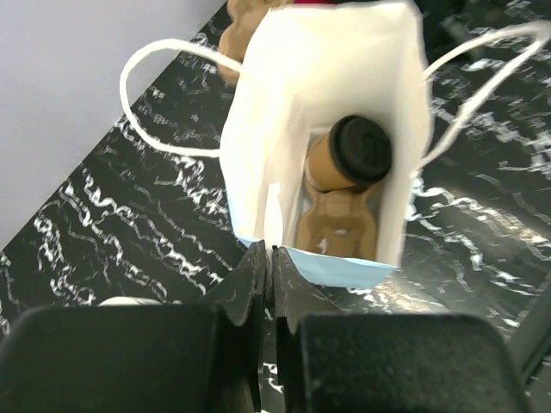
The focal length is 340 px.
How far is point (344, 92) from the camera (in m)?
0.387
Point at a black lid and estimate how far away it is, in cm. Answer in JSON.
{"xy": [360, 146], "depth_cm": 39.0}
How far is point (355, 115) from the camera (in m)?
0.411
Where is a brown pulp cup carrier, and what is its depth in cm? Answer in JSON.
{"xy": [337, 227], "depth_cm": 46.3}
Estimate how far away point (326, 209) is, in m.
0.459
